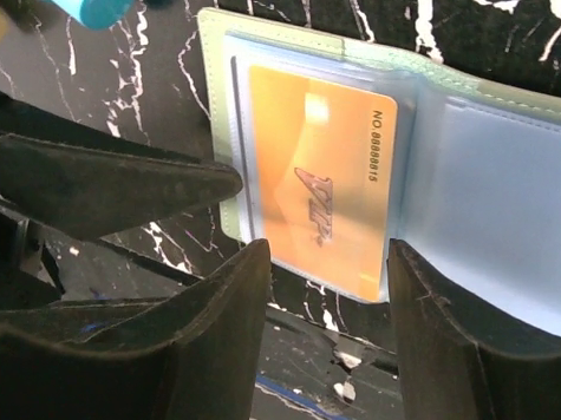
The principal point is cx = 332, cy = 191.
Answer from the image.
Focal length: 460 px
Along the camera's axes (x forward, y right, z up), how many mm is the yellow credit card from the gripper's fingertips in x, in y, and in z? Make each value positive if it lies on that axis's positive side of the fingertips.
Answer:
2, -2, 38
